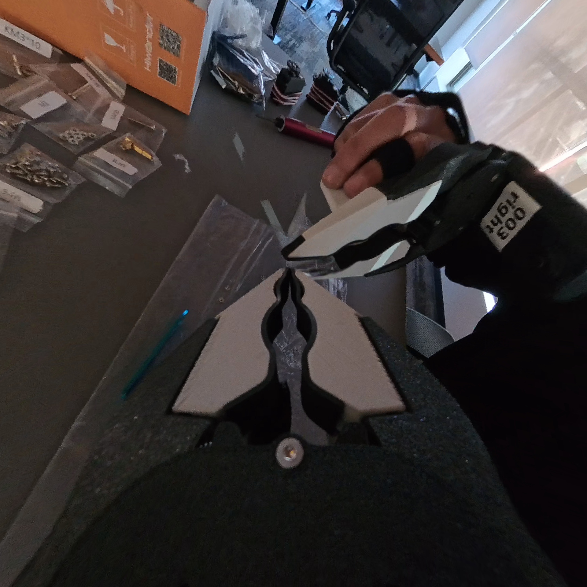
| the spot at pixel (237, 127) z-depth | 30.0 centimetres |
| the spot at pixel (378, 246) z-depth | 17.9 centimetres |
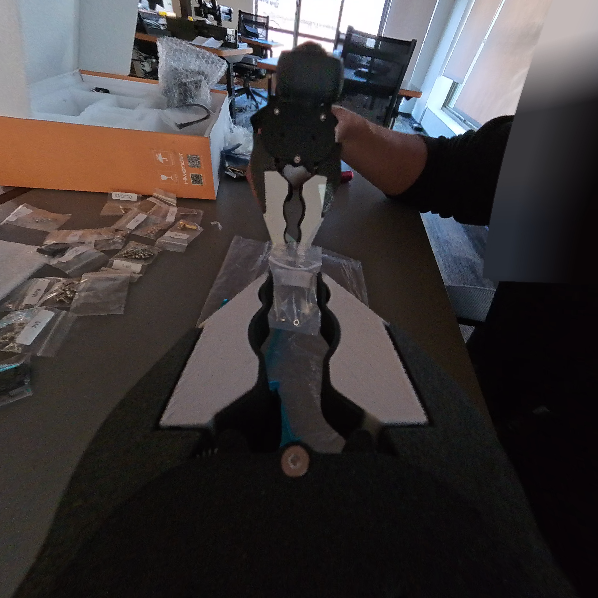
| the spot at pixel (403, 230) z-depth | 41.4 centimetres |
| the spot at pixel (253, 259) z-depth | 30.5 centimetres |
